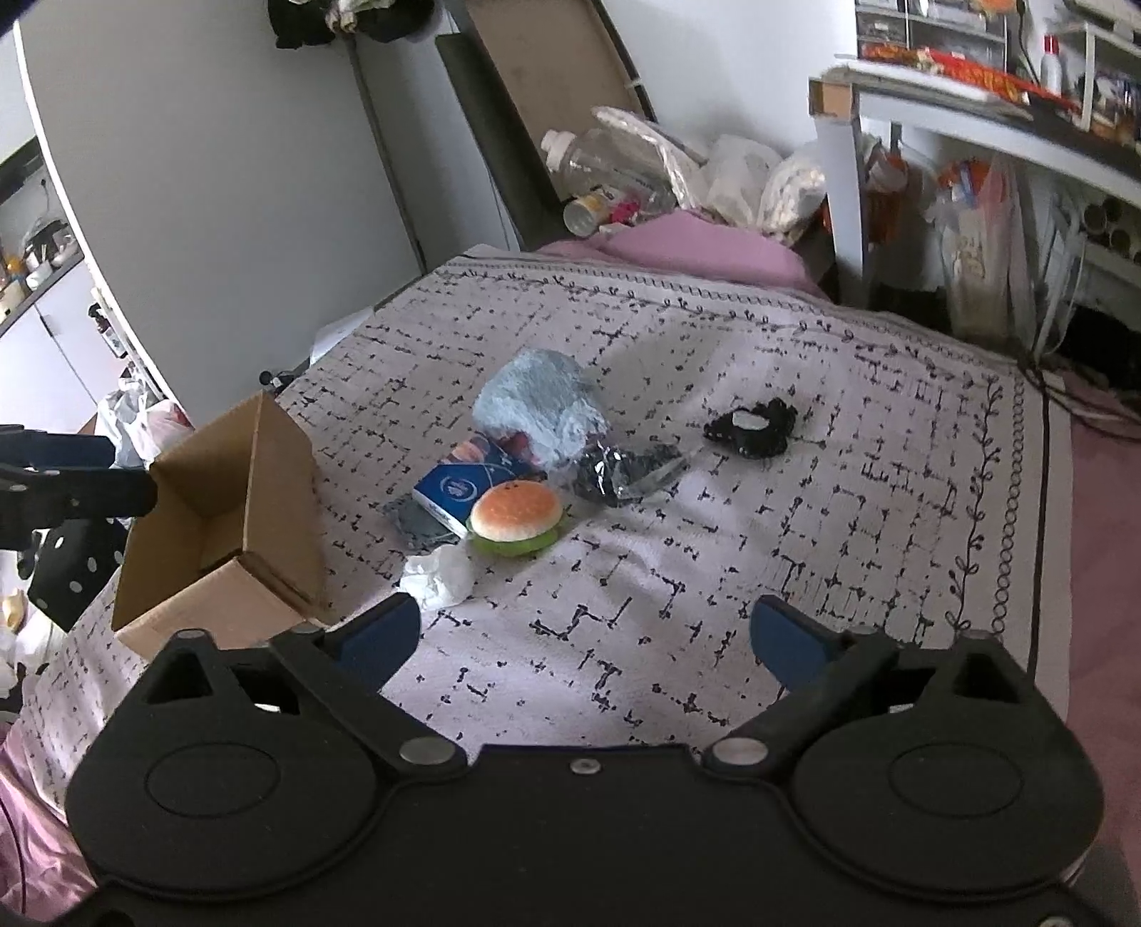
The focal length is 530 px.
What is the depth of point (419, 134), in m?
1.268
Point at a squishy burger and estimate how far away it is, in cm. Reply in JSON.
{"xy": [515, 518], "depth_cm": 33.5}
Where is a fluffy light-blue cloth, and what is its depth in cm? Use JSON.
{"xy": [542, 403], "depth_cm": 36.3}
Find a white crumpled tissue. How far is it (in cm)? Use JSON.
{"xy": [436, 578], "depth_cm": 30.7}
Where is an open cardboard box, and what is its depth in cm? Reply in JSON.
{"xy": [221, 514], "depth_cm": 44.6}
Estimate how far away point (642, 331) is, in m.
0.499
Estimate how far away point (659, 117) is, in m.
0.894
